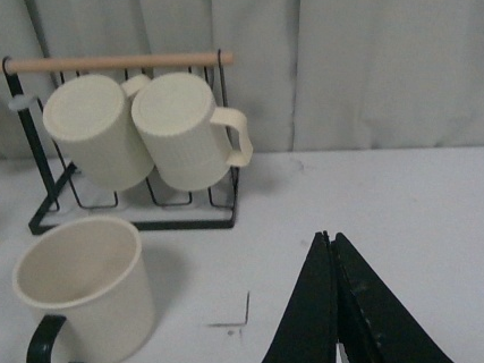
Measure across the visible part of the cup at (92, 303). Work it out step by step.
Physical size ≈ 8.4 cm
Endpoints: (33, 315), (150, 292)
Apparent size = √((150 - 33)² + (315 - 292)²) = 119 px
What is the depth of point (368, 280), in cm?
8.0
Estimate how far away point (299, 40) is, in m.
0.50
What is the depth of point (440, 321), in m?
0.39
